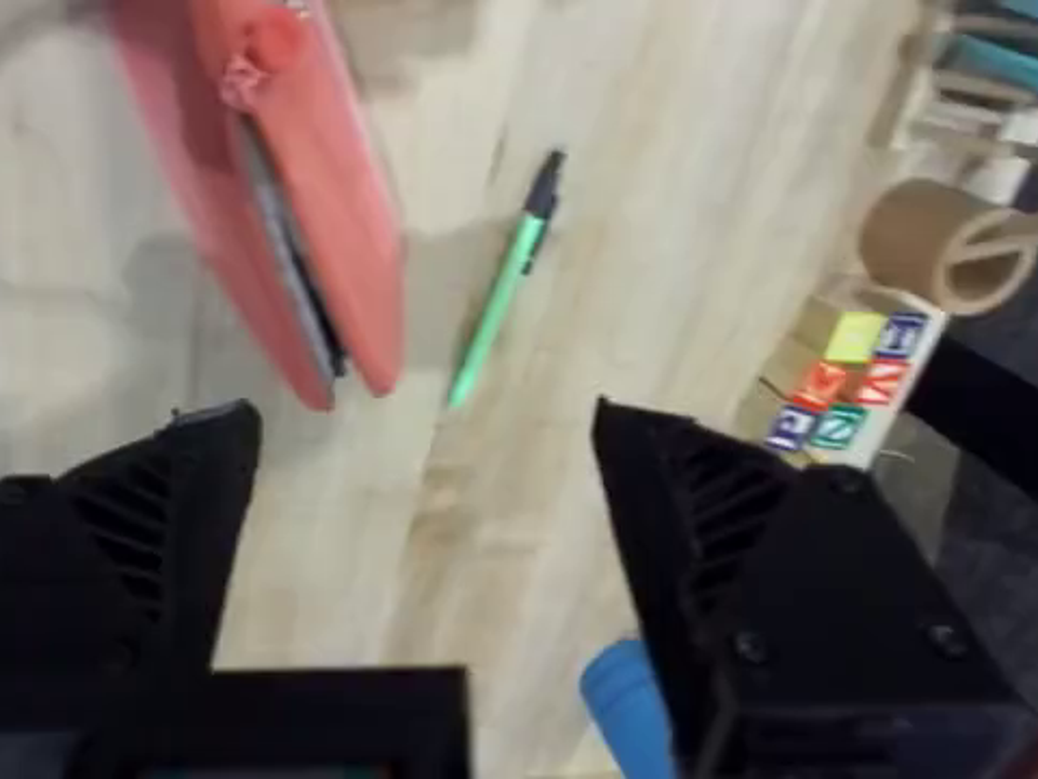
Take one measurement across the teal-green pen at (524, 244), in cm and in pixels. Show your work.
Actual span ≈ 14.4 cm
Opposite edges: (459, 406), (562, 151)
Apparent span = √((562 - 459)² + (406 - 151)²) = 275 px
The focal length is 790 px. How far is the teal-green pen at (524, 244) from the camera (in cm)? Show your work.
Distance from the camera = focal length · actual span / apparent span = 790 · 14.4 / 275 = 41.4 cm
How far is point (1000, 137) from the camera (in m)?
0.42
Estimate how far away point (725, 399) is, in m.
0.49
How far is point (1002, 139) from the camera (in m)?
0.42
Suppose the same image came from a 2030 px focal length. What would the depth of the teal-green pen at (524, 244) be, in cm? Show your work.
Distance from the camera = focal length · actual span / apparent span = 2030 · 14.4 / 275 = 106.3 cm
